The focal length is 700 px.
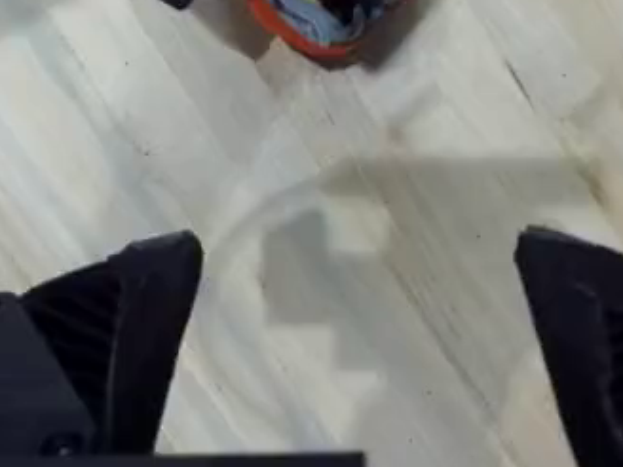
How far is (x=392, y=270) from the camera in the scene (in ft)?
1.49

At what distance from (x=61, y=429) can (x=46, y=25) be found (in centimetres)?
39.5

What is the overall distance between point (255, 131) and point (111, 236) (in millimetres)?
117

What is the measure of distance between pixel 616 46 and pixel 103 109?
0.33 metres

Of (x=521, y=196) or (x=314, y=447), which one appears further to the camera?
(x=314, y=447)

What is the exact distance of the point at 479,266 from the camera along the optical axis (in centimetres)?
44.8

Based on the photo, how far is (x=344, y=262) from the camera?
45.5 centimetres

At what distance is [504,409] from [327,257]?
15.4cm

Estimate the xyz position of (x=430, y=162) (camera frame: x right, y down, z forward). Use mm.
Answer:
(77, -46, 442)

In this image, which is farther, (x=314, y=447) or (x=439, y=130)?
(x=314, y=447)

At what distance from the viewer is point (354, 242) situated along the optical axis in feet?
1.49

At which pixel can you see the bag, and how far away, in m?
(346, 29), 0.400 m

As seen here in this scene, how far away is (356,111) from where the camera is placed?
442mm

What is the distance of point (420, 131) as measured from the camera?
1.445 ft

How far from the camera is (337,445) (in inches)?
18.55

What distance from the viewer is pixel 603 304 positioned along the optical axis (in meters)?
0.14

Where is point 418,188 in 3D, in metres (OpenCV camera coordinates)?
(0.070, -0.029, 0.445)
